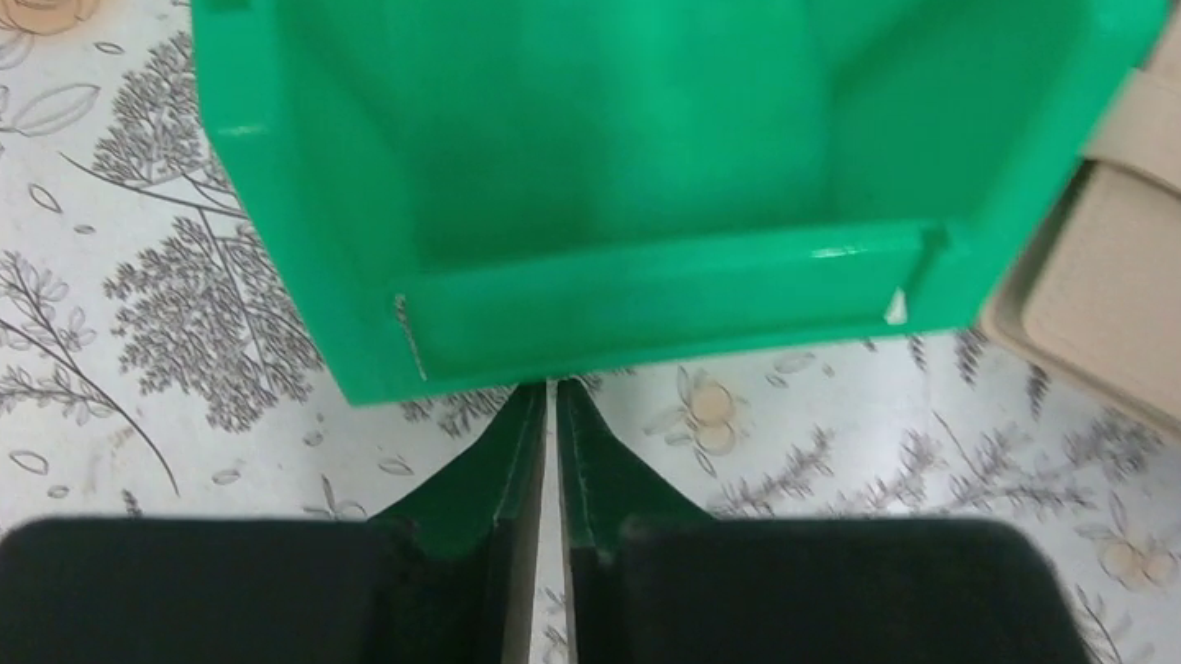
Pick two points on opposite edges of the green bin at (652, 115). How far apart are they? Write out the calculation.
Real span ≈ 11.9 cm
Edges: (217, 153), (1080, 153)
Span in pixels = 1080 - 217 = 863 px
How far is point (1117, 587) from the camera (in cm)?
16.7
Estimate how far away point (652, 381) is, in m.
0.163
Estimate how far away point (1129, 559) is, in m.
0.167
